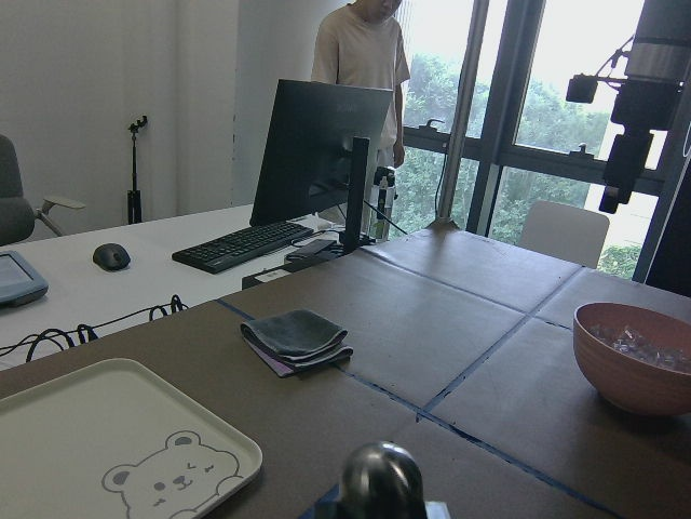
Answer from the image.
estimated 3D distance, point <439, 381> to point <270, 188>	23.7 inches
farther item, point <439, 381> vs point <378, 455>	point <439, 381>
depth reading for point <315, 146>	46.5 inches
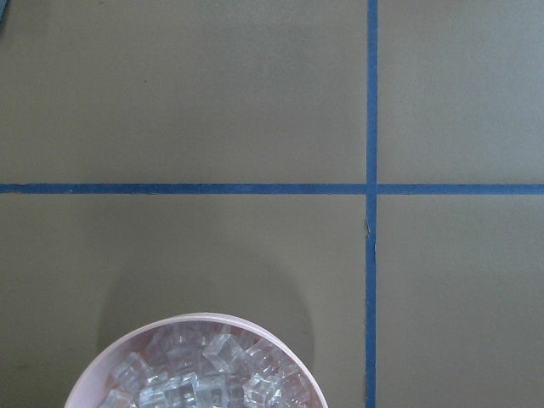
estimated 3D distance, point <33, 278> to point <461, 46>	18.6 inches
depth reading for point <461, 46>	15.1 inches
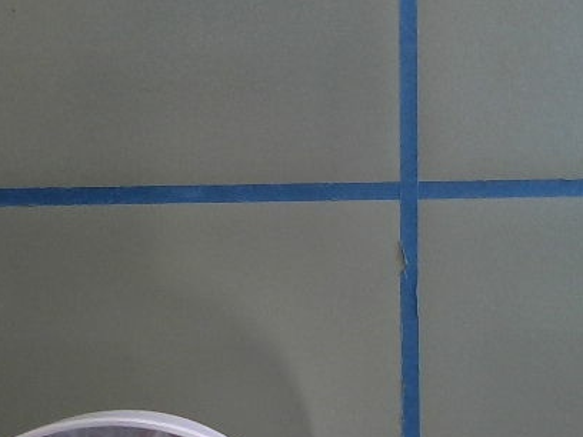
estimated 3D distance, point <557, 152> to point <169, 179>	8.6 inches
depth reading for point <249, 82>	14.5 inches
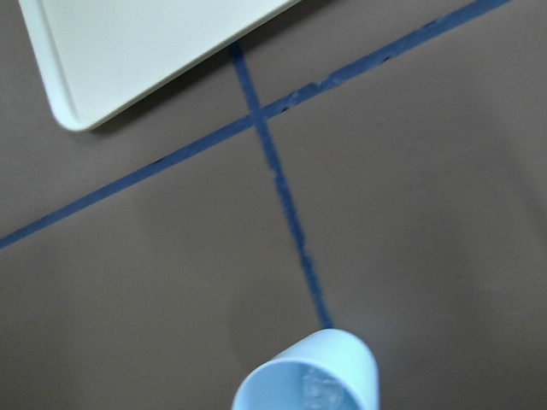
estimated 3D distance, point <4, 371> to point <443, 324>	16.3 inches
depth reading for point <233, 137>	11.9 inches
